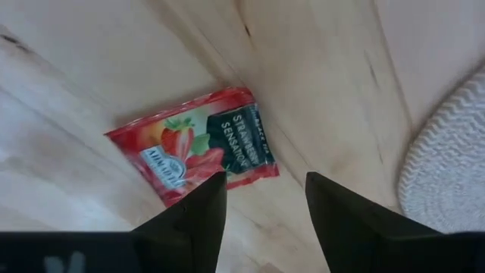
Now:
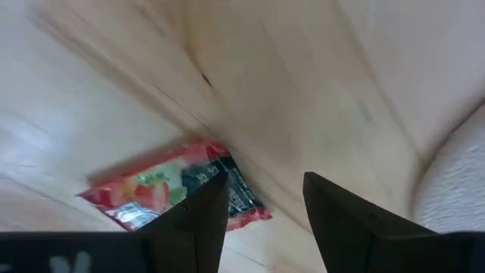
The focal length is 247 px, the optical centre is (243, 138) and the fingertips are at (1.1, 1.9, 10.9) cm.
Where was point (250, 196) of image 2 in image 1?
[265, 150]
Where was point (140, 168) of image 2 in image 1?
[171, 110]
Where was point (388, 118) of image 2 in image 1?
[391, 85]
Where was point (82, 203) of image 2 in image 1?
[106, 144]
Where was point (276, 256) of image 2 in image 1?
[276, 218]
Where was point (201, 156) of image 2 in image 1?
[229, 104]
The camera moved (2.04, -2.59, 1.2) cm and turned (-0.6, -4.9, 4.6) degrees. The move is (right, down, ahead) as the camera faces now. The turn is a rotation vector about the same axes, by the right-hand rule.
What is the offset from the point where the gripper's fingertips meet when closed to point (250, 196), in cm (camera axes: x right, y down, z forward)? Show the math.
In image 1: (265, 150)
Lens distortion: small
Without the rotation = (265, 150) rotated by (0.6, 4.9, -4.6) degrees = (287, 145)
Shift in y = 145 − 196 = -51 px
Pixels from centre = 145 − 138 = 7 px
Depth = (focal length × move down − pixels from centre × move ahead) ÷ shift = (247 × (-2.59) − 7 × 1.2) ÷ (-51) = (-639.73 − 8.4) ÷ (-51) = -648.13 ÷ (-51) = 12.7 cm
Right of the camera = (x − centre x) × depth ÷ focal length = (250 − 243) × 12.7 ÷ 247 = 0.4 cm
Down from the camera = (y − centre y) × depth ÷ focal length = (196 − 138) × 12.7 ÷ 247 = 3.0 cm
Offset = (right, down, depth) − fingertips = (0.4, 3.0, 12.7) − (1.1, 1.9, 10.9) = (-0.7, 1.1, 1.8) cm
Between the fingers? maybe
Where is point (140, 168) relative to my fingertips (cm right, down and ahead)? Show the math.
In image 1: (171, 110)
Lens distortion: small
Without the rotation = (171, 110) rotated by (0.6, 4.9, -4.6) degrees = (191, 113)
Shift in y = 113 − 168 = -55 px
Pixels from centre = 113 − 138 = -25 px
Depth = (focal length × move down − pixels from centre × move ahead) ÷ shift = (247 × (-2.59) − (-25) × 1.2) ÷ (-55) = (-639.73 − (-30)) ÷ (-55) = -609.73 ÷ (-55) = 11.1 cm
Right of the camera = (x − centre x) × depth ÷ focal length = (140 − 243) × 11.1 ÷ 247 = -4.6 cm
Down from the camera = (y − centre y) × depth ÷ focal length = (168 − 138) × 11.1 ÷ 247 = 1.3 cm
Offset = (right, down, depth) − fingertips = (-4.6, 1.3, 11.1) − (1.1, 1.9, 10.9) = (-5.7, -0.6, 0.2) cm
Between the fingers? no
